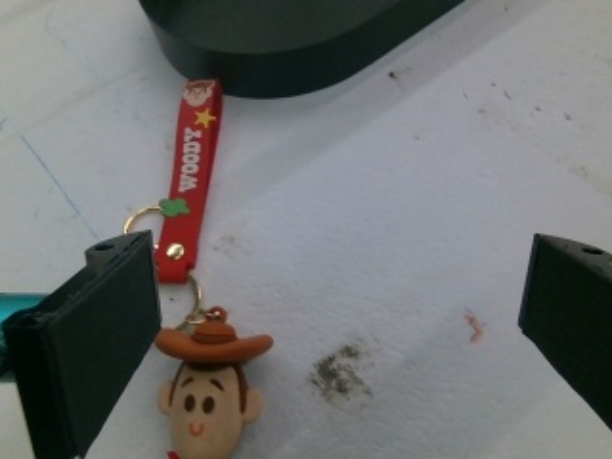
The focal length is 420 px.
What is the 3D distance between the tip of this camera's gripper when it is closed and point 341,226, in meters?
0.075

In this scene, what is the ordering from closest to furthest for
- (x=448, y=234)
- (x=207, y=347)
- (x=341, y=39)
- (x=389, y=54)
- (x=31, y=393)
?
(x=31, y=393) < (x=207, y=347) < (x=448, y=234) < (x=341, y=39) < (x=389, y=54)

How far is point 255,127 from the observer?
0.218m

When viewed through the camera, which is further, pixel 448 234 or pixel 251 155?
pixel 251 155

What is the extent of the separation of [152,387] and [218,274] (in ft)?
0.170

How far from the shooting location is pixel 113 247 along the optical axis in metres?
0.086

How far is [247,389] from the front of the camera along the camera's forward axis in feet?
0.480

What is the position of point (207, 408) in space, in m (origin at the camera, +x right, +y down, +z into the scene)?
(-0.033, 0.060, 0.137)

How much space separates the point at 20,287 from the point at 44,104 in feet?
0.372

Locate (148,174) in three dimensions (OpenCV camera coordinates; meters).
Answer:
(-0.080, -0.028, 0.208)

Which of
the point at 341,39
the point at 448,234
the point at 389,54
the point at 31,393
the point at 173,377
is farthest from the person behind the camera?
the point at 389,54

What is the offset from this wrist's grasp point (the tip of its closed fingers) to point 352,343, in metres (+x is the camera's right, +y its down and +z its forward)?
(0.011, 0.037, 0.051)

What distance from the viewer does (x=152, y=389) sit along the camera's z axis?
0.527 feet

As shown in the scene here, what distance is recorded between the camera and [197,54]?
21.0cm

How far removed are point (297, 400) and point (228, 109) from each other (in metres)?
0.151

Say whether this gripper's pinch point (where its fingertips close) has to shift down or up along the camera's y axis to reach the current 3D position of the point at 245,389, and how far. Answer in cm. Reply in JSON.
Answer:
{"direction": "down", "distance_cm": 4.9}

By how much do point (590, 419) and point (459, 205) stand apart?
0.094 m

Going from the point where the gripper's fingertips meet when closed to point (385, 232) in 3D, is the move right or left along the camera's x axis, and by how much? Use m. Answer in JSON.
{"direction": "right", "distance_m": 0.028}

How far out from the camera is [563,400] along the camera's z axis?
15.0cm

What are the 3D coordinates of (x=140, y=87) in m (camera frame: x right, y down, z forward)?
(-0.095, -0.082, 0.237)

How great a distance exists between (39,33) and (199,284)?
0.215 meters

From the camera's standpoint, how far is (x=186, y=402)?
13.7 centimetres

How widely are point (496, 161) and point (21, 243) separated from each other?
0.230 meters

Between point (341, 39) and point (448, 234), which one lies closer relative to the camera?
point (448, 234)

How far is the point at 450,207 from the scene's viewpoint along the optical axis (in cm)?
18.9

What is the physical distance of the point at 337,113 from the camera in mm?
218
